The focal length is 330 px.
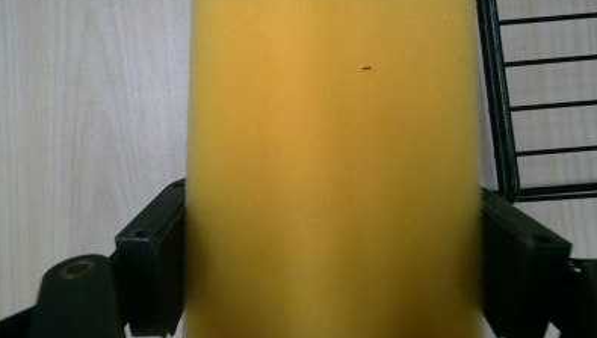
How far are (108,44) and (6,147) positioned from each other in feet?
0.231

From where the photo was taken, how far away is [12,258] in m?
0.153

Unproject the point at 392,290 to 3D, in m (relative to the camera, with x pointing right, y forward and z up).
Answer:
(0.020, 0.069, -0.025)

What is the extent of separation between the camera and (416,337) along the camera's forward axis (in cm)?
7.0

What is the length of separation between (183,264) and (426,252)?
55 millimetres

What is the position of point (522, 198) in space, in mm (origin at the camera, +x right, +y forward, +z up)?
(109, 162, -14)

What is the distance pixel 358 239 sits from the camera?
68mm

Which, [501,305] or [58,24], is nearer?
[501,305]

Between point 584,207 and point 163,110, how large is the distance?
0.691ft

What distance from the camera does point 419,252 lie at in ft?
0.229

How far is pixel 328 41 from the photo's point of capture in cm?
6.7

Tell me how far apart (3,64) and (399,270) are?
202 mm

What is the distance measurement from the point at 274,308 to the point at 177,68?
133mm

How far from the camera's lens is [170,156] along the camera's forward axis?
0.518ft

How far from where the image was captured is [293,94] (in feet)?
0.223

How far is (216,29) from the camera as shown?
0.072 m

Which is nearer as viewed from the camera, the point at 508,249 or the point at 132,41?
the point at 508,249

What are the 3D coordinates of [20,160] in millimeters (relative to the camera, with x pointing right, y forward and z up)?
(-136, 155, 4)

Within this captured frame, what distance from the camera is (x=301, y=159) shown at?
68 millimetres

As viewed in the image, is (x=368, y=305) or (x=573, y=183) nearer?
(x=368, y=305)
